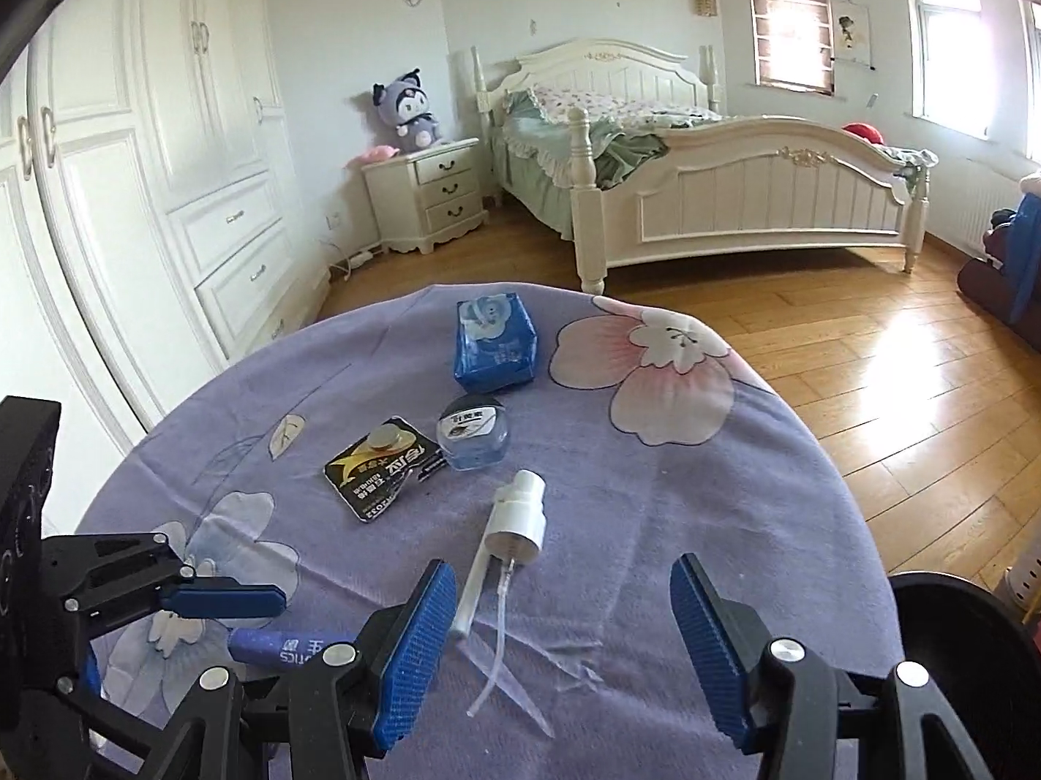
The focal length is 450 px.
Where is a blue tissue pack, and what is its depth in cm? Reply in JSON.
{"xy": [493, 334], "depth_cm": 28.8}
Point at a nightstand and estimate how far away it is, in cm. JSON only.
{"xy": [424, 195], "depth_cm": 209.1}
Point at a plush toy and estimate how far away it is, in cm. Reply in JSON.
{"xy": [404, 106], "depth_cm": 189.6}
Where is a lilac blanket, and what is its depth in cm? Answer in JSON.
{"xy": [664, 449], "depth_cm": 21.6}
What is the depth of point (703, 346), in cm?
25.6
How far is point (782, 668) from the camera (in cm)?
6.8
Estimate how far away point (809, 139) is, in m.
1.204
